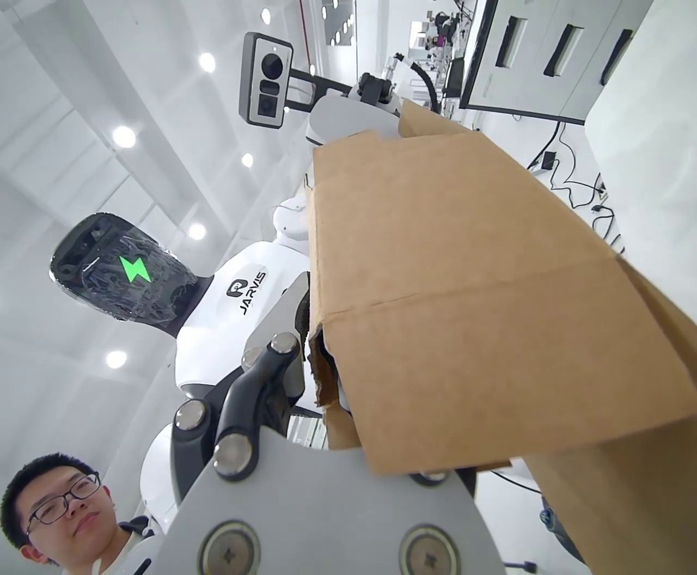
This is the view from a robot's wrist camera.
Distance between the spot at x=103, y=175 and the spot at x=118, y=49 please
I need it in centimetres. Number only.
143
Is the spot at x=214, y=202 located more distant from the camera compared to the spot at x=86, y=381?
yep
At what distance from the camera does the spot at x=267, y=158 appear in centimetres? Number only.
519
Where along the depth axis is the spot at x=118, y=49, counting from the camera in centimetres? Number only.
258
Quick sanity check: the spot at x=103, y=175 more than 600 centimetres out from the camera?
nope
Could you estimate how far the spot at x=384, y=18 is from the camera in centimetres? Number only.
510
